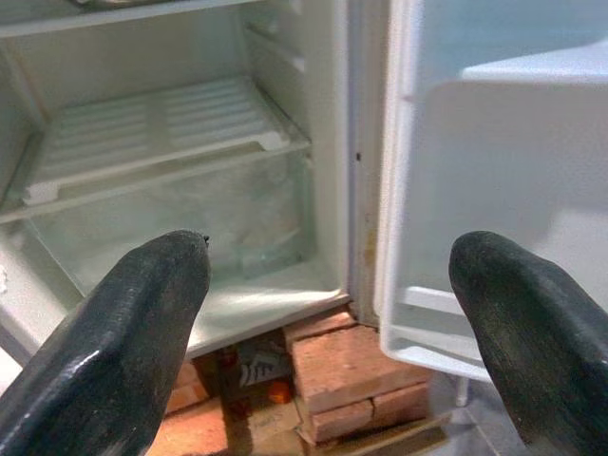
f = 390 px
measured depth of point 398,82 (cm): 27.1
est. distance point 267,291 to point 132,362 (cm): 56.9
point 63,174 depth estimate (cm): 45.8
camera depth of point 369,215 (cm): 44.7
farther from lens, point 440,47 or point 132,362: point 440,47
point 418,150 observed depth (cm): 30.9
